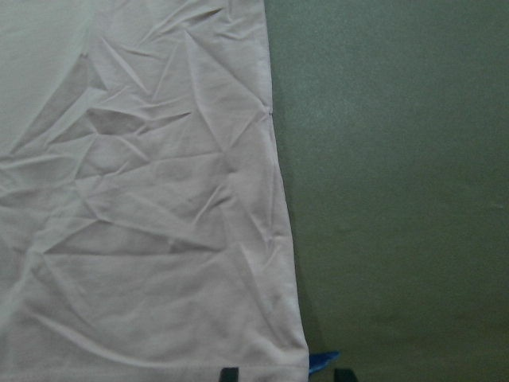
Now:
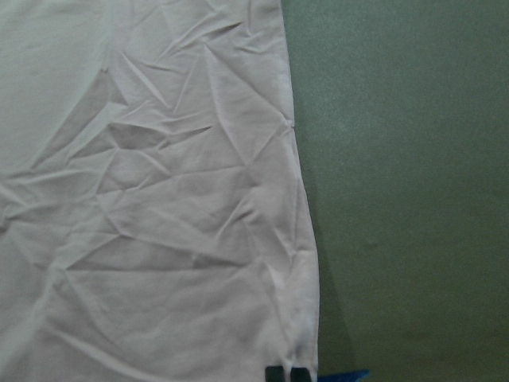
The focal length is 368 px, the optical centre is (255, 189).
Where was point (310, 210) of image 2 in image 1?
[286, 196]
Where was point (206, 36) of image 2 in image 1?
[187, 21]
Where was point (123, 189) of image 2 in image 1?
[102, 175]
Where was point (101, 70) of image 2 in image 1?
[81, 55]
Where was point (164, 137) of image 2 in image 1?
[143, 123]
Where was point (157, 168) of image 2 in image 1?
[135, 153]
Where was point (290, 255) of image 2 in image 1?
[266, 240]
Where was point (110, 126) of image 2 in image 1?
[89, 112]
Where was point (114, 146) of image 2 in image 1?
[93, 132]
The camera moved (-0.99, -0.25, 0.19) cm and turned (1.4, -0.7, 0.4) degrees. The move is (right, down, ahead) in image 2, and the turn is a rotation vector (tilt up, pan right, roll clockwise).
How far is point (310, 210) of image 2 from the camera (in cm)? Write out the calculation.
Same point in image 1: (286, 196)
Lens distortion: small
With the camera's turn undone = (286, 196) rotated by (-1.4, 0.7, -0.4) degrees = (291, 205)
Parallax in x = 291 − 310 = -19 px
Pixels from centre = 291 − 255 = 36 px
Depth = (focal length × move right − pixels from centre × move ahead) / parallax = (368 × (-0.99) − 36 × 0.19) / (-19) = (-364.32 − 6.84) / (-19) = -371.16 / (-19) = 19.5 cm
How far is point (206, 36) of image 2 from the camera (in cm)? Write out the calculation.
Same point in image 1: (187, 21)
Lens distortion: small
With the camera's turn undone = (187, 21) rotated by (-1.4, 0.7, -0.4) degrees = (191, 33)
Parallax in x = 191 − 206 = -15 px
Pixels from centre = 191 − 255 = -64 px
Depth = (focal length × move right − pixels from centre × move ahead) / parallax = (368 × (-0.99) − (-64) × 0.19) / (-15) = (-364.32 − (-12.16)) / (-15) = -352.16 / (-15) = 23.5 cm
